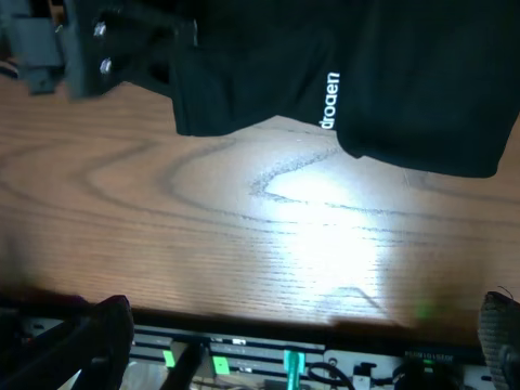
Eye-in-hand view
* **side offset from the jaws to the black fabric near (425, 63):** 8.7 cm to the right
* **the white logo near (333, 76) left-right relation to gripper:** Right
* **the white logo near (333, 76) distance along gripper axis:** 20.9 cm
* **sensor-to-black fabric near (425, 63) distance:** 25.1 cm
